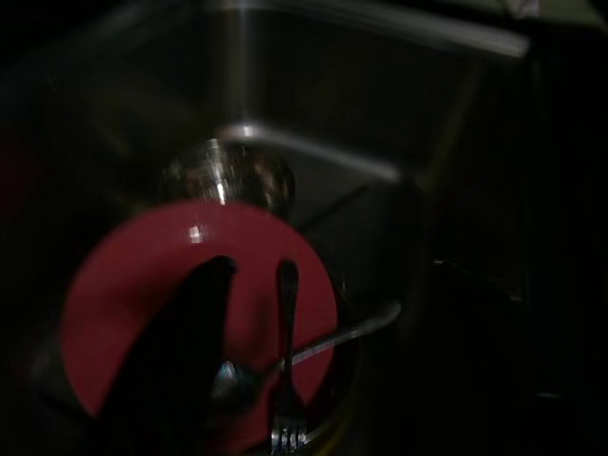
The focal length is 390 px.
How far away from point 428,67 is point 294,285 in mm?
316

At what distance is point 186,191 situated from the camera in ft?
1.310

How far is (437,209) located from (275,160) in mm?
192

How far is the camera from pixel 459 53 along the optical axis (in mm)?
409

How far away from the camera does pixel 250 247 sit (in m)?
0.329

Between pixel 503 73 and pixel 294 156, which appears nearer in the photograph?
pixel 503 73

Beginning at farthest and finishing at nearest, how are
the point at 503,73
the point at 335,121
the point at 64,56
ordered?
1. the point at 335,121
2. the point at 503,73
3. the point at 64,56

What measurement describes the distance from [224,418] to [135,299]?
11.5 centimetres

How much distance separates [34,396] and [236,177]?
26.0cm

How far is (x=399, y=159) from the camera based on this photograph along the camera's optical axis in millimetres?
497

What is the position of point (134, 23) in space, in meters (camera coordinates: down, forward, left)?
(-0.178, 0.350, 0.150)

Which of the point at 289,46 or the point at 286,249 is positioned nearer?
the point at 286,249

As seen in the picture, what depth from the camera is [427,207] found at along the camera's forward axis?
46.0cm

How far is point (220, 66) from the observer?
1.498 ft

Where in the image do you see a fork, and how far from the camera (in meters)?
(286, 380), 0.217 meters

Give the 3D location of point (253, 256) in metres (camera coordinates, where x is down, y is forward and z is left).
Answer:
(0.028, 0.325, 0.041)

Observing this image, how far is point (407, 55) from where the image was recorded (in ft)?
1.390

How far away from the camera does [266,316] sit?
295 mm
